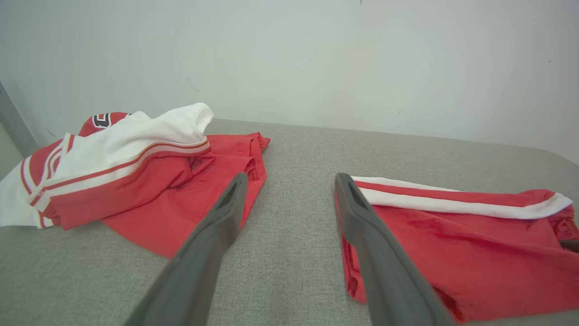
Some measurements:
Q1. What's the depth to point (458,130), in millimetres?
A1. Looks like 647 millimetres.

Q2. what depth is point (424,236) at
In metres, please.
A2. Point (424,236) sits about 0.224 metres away.

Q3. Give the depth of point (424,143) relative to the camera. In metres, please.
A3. 0.432 metres, roughly.

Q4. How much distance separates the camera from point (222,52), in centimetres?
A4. Around 52.3 centimetres.

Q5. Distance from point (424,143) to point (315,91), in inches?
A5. Roughly 11.1 inches.

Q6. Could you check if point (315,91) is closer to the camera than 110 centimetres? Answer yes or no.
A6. Yes.

